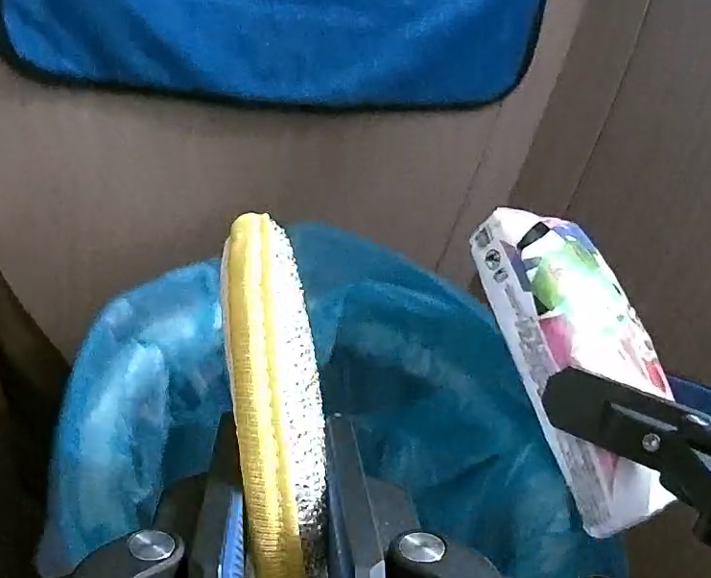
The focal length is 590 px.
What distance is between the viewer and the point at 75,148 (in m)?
0.312

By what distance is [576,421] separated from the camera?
15.8cm

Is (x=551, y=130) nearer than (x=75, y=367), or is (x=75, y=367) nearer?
(x=75, y=367)

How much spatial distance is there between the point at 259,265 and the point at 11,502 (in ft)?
0.604

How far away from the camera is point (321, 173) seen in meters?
0.400

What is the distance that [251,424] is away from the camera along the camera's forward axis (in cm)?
9.2

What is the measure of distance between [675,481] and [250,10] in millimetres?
295

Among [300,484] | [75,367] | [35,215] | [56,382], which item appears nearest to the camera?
[300,484]

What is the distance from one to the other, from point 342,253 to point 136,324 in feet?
0.357

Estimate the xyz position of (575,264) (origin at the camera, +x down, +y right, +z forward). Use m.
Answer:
(-0.008, 0.072, 0.186)

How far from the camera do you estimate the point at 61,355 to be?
1.293ft

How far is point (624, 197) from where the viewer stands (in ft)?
1.315

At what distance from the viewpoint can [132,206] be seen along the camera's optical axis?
13.87 inches

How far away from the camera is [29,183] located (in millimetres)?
311

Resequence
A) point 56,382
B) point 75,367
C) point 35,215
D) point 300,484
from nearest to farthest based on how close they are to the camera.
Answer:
point 300,484 < point 75,367 < point 35,215 < point 56,382

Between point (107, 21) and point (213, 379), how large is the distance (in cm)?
19.4

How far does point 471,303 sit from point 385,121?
164mm

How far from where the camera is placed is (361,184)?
422 millimetres

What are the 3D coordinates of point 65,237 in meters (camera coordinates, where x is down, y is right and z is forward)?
(-0.032, -0.183, 0.343)

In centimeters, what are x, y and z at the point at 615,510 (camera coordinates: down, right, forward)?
(6.3, 7.7, 15.2)

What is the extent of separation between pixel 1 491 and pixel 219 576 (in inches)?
7.43

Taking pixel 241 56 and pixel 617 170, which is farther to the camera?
pixel 617 170

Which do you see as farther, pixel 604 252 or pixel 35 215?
pixel 604 252
